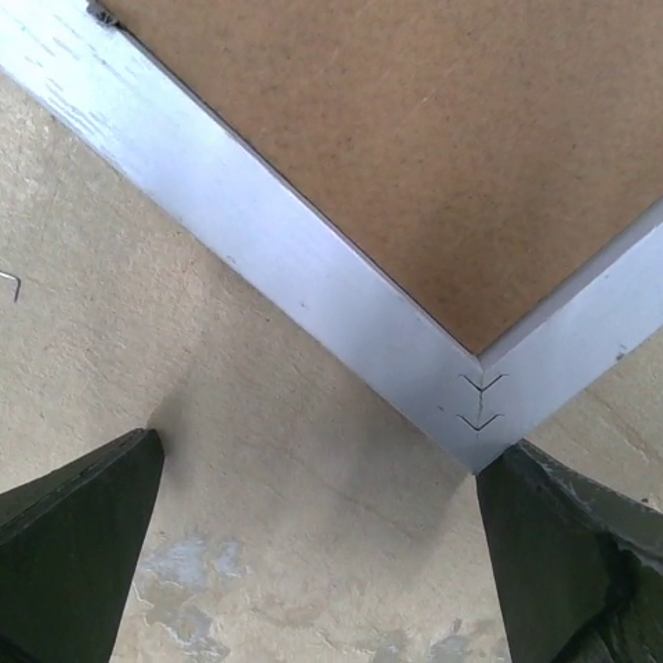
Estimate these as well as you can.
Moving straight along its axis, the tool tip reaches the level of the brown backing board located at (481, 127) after 2 cm.
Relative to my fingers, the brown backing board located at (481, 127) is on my right.
